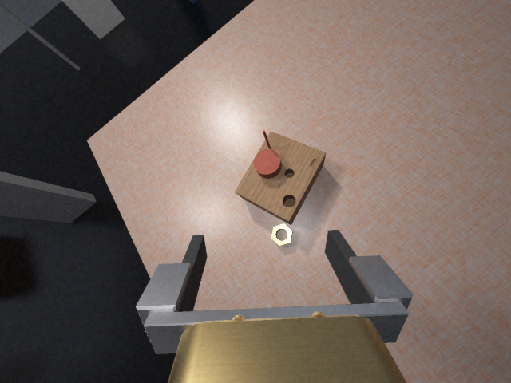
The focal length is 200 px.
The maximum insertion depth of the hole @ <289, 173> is 0.9 in.
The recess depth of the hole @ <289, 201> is 1.4 in.
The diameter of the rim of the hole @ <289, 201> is 1.0 in.
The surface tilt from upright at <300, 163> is 90°.
